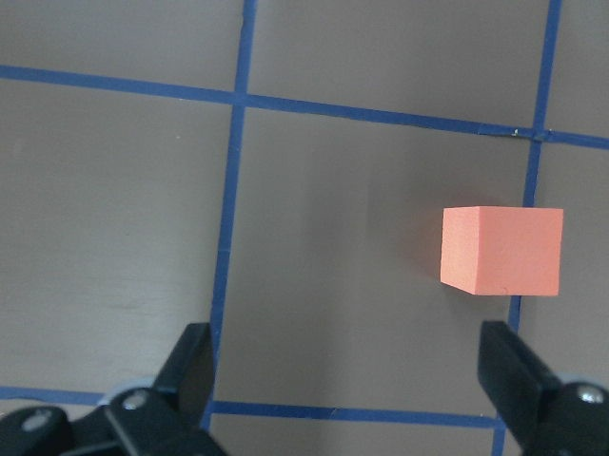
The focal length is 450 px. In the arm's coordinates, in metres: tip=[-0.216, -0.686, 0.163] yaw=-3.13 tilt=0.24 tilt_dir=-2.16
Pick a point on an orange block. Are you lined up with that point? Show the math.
Orange block: at (500, 251)
Where the gripper would land: (299, 274)
Gap right in the picture ≈ 0.130 m
Gap up in the picture ≈ 0.019 m
Picture right, in the arm's axes = (cos(yaw), sin(yaw)) = (cos(-3.13), sin(-3.13)) = (-1.000, -0.012)
Picture up, in the arm's axes = (-sin(yaw), cos(yaw)) = (0.012, -1.000)
Move = gap right × picture right + gap up × picture up = 0.130 × (-1.000, -0.012) + 0.019 × (0.012, -1.000) = (-0.130, -0.021) m
Goal = tip + move = (-0.216, -0.686) + (-0.130, -0.021) = (-0.346, -0.707) m
Length of the move = √((-0.130)² + (-0.021)²) = 0.132 m
Lined up (within 0.02 m)? 0.132 ≥ 0.02, so no
